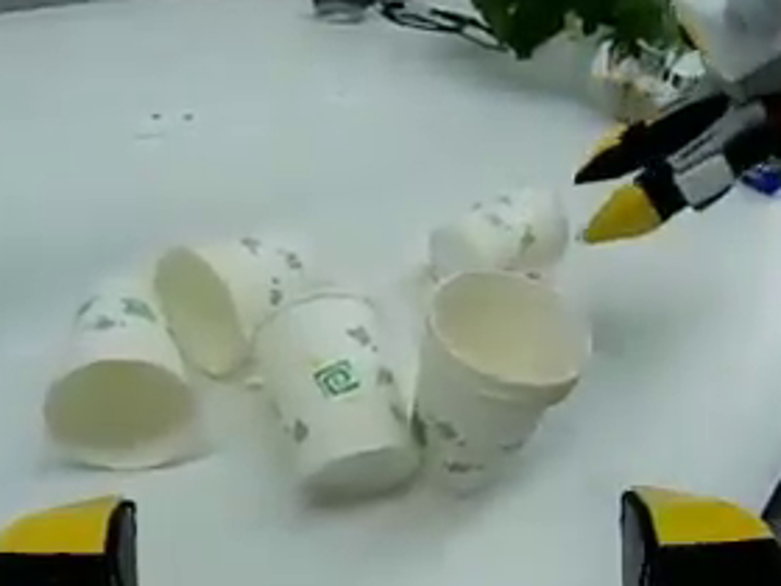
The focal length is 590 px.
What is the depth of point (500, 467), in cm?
27.0
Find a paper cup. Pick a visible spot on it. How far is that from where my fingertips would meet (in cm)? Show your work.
Where the fingertips would meet: at (363, 457), depth ~ 12.4 cm
Paper cup: at (221, 291), depth ~ 29.4 cm
Ahead = object depth - fingertip depth = 29.4 - 12.4 = 17.0 cm
Right of the fingertips ~ -7.5 cm
Down from the fingertips ~ -1.9 cm
Total distance = sqrt(ahead**2 + right**2 + down**2) = sqrt(17.0**2 + (-7.5)**2 + (-1.9)**2) = 18.7 cm
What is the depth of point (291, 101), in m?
0.674
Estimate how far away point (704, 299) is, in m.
0.463
